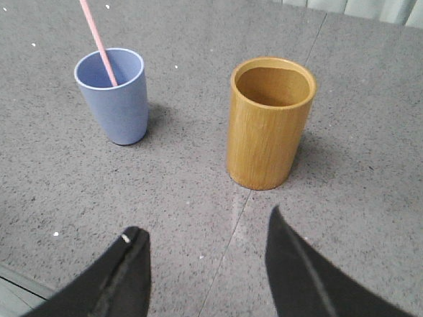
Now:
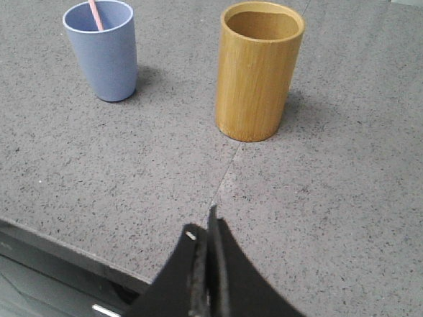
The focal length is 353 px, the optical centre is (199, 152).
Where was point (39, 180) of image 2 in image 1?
[55, 233]
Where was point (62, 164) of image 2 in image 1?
[76, 215]
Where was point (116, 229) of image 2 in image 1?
hidden
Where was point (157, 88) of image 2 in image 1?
[167, 128]
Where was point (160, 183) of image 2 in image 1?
[172, 236]
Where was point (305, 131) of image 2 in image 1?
[316, 178]
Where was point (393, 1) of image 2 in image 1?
[408, 24]
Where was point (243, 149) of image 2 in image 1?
[254, 198]
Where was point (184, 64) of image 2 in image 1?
[194, 101]
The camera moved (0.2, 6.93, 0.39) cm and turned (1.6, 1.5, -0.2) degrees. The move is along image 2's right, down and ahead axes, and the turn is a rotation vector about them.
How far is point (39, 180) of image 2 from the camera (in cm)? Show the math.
Match in image 1: (55, 233)
Lens distortion: small
With the camera's turn undone = (55, 233) rotated by (-1.6, -1.5, 0.2) degrees = (43, 244)
Shift in y = 244 - 180 = 64 px
Pixels from centre = 244 - 152 = 92 px
Depth = (focal length · move down - pixels from centre · move ahead) / shift = (353 · 6.93 - 92 · 0.39) / 64 = (2446.29 - 35.88) / 64 = 2410.41 / 64 = 37.7 cm
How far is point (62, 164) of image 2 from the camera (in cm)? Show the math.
Match in image 1: (76, 215)
Lens distortion: small
With the camera's turn undone = (76, 215) rotated by (-1.6, -1.5, 0.2) degrees = (65, 225)
Shift in y = 225 - 164 = 61 px
Pixels from centre = 225 - 152 = 73 px
Depth = (focal length · move down - pixels from centre · move ahead) / shift = (353 · 6.93 - 73 · 0.39) / 61 = (2446.29 - 28.47) / 61 = 2417.82 / 61 = 39.6 cm
